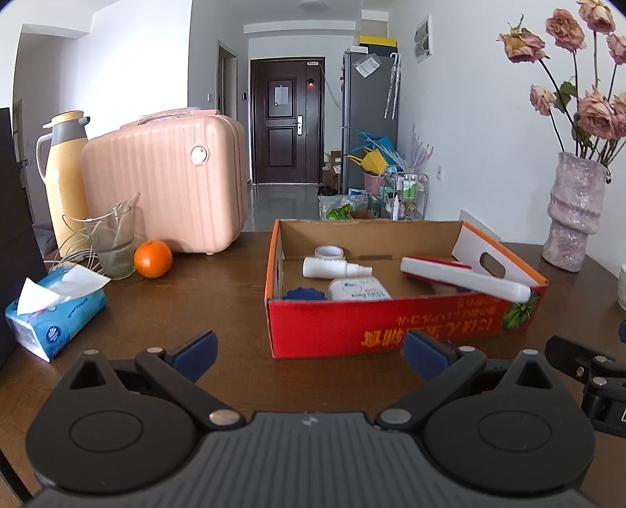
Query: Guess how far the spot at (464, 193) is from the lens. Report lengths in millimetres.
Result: 1390
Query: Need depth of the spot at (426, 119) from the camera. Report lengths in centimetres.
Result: 187.0
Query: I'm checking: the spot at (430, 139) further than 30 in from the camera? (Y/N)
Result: Y
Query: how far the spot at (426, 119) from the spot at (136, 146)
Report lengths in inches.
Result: 81.0
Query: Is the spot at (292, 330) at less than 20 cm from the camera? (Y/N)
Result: N
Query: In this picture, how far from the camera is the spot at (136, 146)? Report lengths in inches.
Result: 15.2
